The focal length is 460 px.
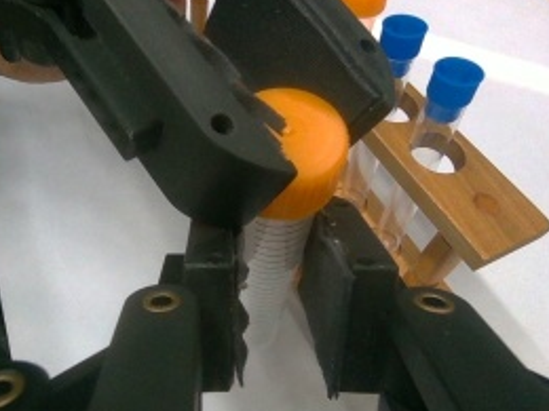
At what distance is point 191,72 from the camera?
2.76 inches

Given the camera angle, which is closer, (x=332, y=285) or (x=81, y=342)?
(x=332, y=285)

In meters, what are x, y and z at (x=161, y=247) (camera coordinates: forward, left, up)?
(0.243, 0.061, -0.023)

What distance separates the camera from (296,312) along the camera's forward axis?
233 mm

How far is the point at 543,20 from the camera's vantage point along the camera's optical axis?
426 millimetres

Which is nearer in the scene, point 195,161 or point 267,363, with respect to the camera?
point 195,161

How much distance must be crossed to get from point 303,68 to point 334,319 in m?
0.048

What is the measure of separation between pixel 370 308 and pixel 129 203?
20.6 centimetres

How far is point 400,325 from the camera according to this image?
2.84 inches

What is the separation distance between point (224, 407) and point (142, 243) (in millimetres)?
94

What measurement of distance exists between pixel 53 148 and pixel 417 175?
0.212 meters

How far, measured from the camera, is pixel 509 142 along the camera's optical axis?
32.9 cm

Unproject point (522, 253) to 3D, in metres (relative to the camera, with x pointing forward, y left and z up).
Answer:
(0.275, -0.139, -0.028)

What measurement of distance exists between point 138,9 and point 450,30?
0.388 m

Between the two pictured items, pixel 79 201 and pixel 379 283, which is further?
pixel 79 201

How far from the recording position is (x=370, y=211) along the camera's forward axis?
257mm

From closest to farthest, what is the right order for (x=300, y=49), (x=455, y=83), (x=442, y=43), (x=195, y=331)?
1. (x=195, y=331)
2. (x=300, y=49)
3. (x=455, y=83)
4. (x=442, y=43)

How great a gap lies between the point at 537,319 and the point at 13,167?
0.991 ft

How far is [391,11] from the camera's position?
0.407 m

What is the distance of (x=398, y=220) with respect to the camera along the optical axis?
0.226 metres

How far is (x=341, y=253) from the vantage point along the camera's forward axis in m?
0.078

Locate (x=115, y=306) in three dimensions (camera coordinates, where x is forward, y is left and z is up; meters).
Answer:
(0.221, 0.079, -0.050)

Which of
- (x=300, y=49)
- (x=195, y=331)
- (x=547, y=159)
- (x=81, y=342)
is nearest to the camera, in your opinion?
(x=195, y=331)
